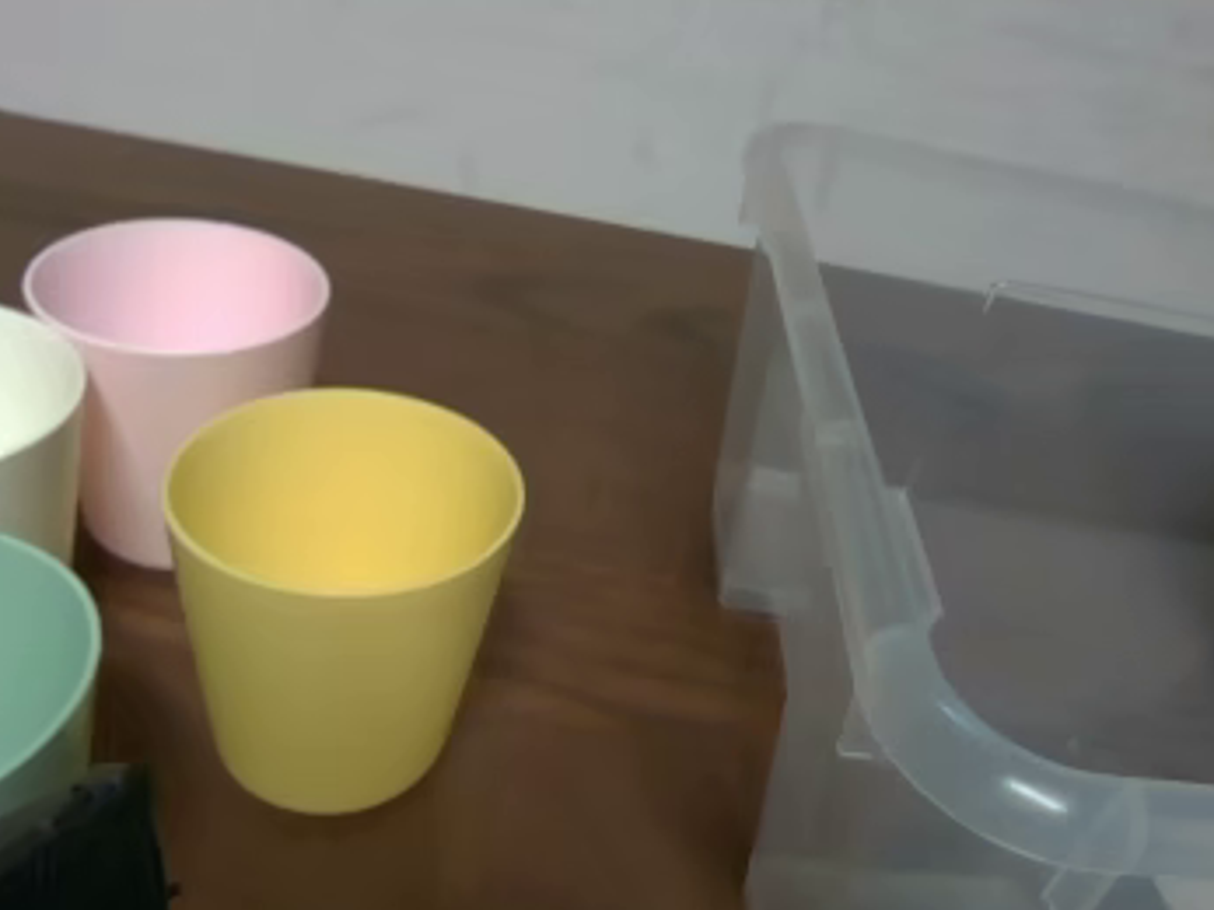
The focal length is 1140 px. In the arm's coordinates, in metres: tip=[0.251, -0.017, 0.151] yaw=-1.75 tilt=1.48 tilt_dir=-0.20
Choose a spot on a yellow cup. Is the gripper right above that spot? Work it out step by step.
Yellow cup: pixel (344, 498)
Spot straight below the gripper: below the picture
Offset right in the picture: about -0.063 m
Offset up in the picture: about 0.175 m
Picture right, in the arm's axes = (cos(yaw), sin(yaw)) = (cos(-1.75), sin(-1.75)) = (-0.178, -0.984)
Picture up, in the arm's axes = (-sin(yaw), cos(yaw)) = (0.984, -0.178)
Move = offset right * picture right + offset up * picture up = -0.063 * (-0.178, -0.984) + 0.175 * (0.984, -0.178) = (0.183, 0.031) m
Goal = tip + move = (0.251, -0.017) + (0.183, 0.031) = (0.434, 0.014) m
Distance to move = sqrt(0.183^2 + 0.031^2) = 0.186 m
Lined up (within 0.02 m)? 0.186 >= 0.02, so no
